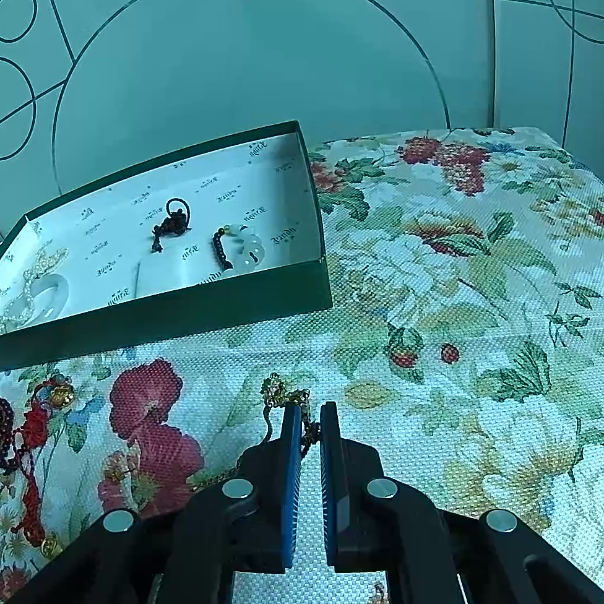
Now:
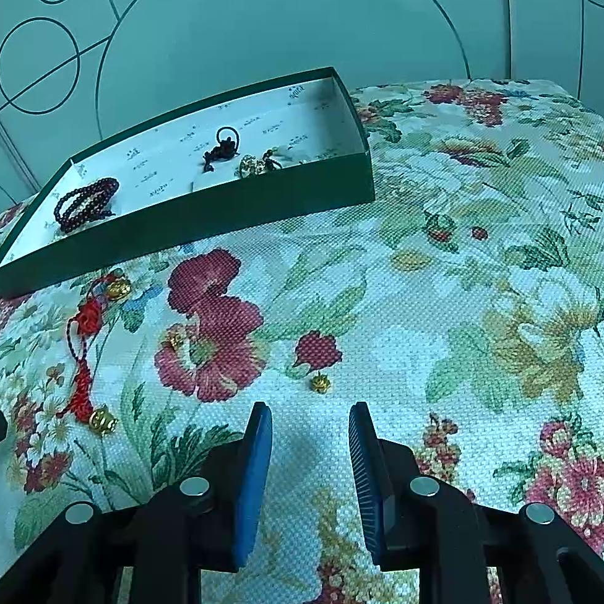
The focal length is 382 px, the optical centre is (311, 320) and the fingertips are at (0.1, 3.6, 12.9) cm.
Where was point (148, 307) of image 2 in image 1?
[91, 424]
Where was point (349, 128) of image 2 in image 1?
[309, 205]
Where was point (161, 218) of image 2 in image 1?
[100, 323]
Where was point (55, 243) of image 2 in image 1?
out of view
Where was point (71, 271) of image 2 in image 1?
[19, 360]
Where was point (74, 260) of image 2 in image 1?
[21, 352]
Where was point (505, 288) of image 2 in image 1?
[473, 429]
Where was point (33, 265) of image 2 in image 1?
out of view
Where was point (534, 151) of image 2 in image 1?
[518, 230]
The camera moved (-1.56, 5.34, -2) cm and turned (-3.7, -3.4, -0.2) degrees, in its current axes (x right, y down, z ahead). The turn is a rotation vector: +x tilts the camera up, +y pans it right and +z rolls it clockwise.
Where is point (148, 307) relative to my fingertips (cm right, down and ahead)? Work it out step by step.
Match in image 1: (91, 424)
Lens distortion: too large to triangulate
Estimated depth ~ 21.2 cm
Right of the camera ~ -9.6 cm
Down from the camera ~ -0.8 cm
From the fingertips = (right, down, depth) - fingertips = (-9.6, -0.8, 21.2) - (0.1, 3.6, 12.9) = (-9.7, -4.4, 8.3) cm
Is that point where the fingertips would close? no
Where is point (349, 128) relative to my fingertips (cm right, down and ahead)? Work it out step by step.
Match in image 1: (309, 205)
Lens distortion: too large to triangulate
Estimated depth ~ 27.0 cm
Right of the camera ~ 3.0 cm
Down from the camera ~ -15.0 cm
From the fingertips = (right, down, depth) - fingertips = (3.0, -15.0, 27.0) - (0.1, 3.6, 12.9) = (2.9, -18.6, 14.1) cm
Is that point where the fingertips would close? no
